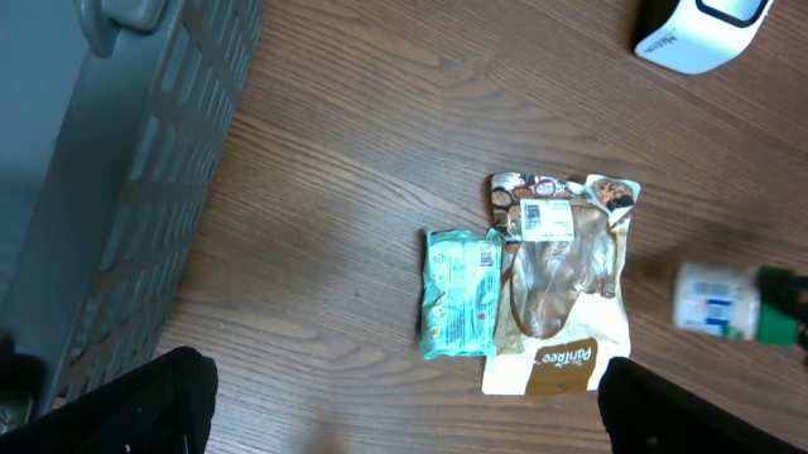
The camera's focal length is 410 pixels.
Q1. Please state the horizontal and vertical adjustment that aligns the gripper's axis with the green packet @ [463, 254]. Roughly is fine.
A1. right by 0.05 m, then down by 0.12 m

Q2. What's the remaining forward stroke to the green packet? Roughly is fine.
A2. 0.26 m

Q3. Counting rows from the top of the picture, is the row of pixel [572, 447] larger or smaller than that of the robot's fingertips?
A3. larger

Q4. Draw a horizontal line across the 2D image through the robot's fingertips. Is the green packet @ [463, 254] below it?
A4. no

